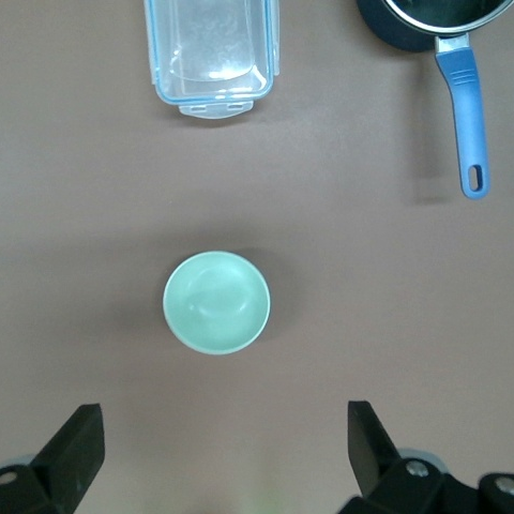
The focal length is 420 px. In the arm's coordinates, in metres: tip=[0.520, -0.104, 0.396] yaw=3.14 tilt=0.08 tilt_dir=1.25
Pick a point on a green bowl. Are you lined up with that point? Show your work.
Green bowl: pixel (215, 299)
Where the gripper would land: (249, 247)
Offset right in the image ≈ -0.047 m
Offset up in the image ≈ -0.071 m
Image right, in the arm's axes = (cos(yaw), sin(yaw)) = (cos(3.14), sin(3.14)) = (-1.000, 0.002)
Image up, in the arm's axes = (-sin(yaw), cos(yaw)) = (-0.002, -1.000)
Move = offset right · image right + offset up · image up = -0.047 · (-1.000, 0.002) + (-0.071) · (-0.002, -1.000) = (0.047, 0.071) m
New position = tip + move = (0.520, -0.104) + (0.047, 0.071) = (0.567, -0.033) m
Distance to move = √(0.047² + 0.071²) = 0.085 m
Lined up (within 0.02 m)? 0.085 ≥ 0.02, so no
